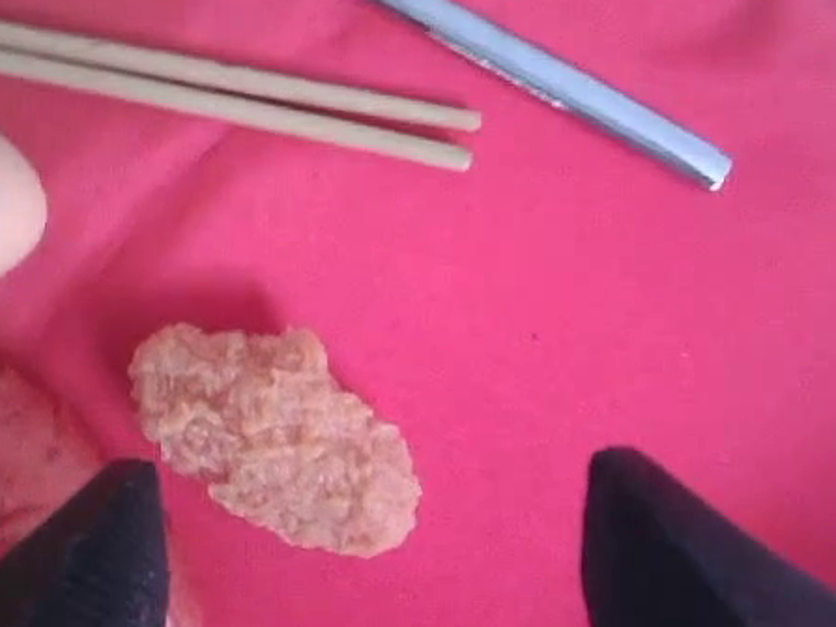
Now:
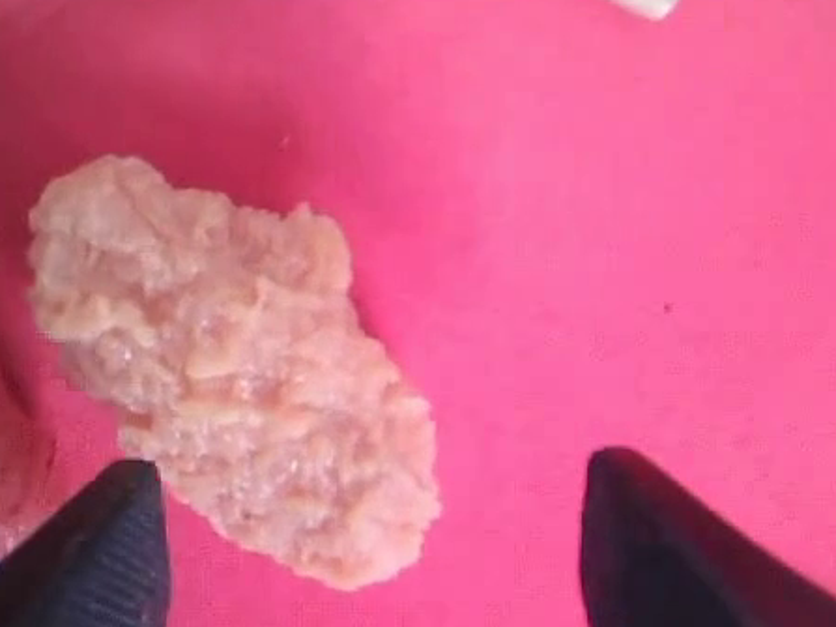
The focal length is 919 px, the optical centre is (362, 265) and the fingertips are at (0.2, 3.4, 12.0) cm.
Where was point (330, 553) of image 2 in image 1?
[358, 531]
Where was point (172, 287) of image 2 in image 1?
[223, 387]
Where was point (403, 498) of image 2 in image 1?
[394, 485]
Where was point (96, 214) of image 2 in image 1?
[168, 358]
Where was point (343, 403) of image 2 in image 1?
[341, 432]
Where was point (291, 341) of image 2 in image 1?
[300, 401]
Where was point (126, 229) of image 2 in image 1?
[187, 362]
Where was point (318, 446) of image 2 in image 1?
[333, 462]
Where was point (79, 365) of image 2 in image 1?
[178, 451]
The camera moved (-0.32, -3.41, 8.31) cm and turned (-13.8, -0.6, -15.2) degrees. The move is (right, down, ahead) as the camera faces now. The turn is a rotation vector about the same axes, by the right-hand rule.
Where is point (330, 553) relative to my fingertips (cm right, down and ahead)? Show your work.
Same point in image 1: (358, 531)
Lens distortion: small
Without the rotation = (358, 531) rotated by (13.8, 0.6, 15.2) degrees = (329, 296)
Shift in y = 296 - 553 = -257 px
Pixels from centre = 296 - 265 = 31 px
Depth = (focal length * move down - pixels from centre * move ahead) / shift = (919 * (-3.41) - 31 * 8.31) / (-257) = (-3133.79 - 257.61) / (-257) = -3391.4 / (-257) = 13.2 cm
Right of the camera = (x - centre x) * depth / focal length = (330 - 362) * 13.2 / 919 = -0.5 cm
Down from the camera = (y - centre y) * depth / focal length = (553 - 265) * 13.2 / 919 = 4.1 cm
From the fingertips = (right, down, depth) - fingertips = (-0.5, 4.1, 13.2) - (0.2, 3.4, 12.0) = (-0.7, 0.7, 1.2) cm
If I closed now, would that point be between the fingertips? maybe
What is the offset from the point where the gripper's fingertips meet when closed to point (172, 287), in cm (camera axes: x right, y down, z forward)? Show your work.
Same point in image 1: (223, 387)
Lens distortion: small
Without the rotation = (223, 387) rotated by (13.8, 0.6, 15.2) degrees = (235, 128)
Shift in y = 128 - 287 = -159 px
Pixels from centre = 128 - 265 = -137 px
Depth = (focal length * move down - pixels from centre * move ahead) / shift = (919 * (-3.41) - (-137) * 8.31) / (-159) = (-3133.79 - (-1138.47)) / (-159) = -1995.32 / (-159) = 12.5 cm
Right of the camera = (x - centre x) * depth / focal length = (172 - 362) * 12.5 / 919 = -2.6 cm
Down from the camera = (y - centre y) * depth / focal length = (287 - 265) * 12.5 / 919 = 0.3 cm
From the fingertips = (right, down, depth) - fingertips = (-2.6, 0.3, 12.5) - (0.2, 3.4, 12.0) = (-2.8, -3.1, 0.5) cm
If I closed now, would that point be between the fingertips? no
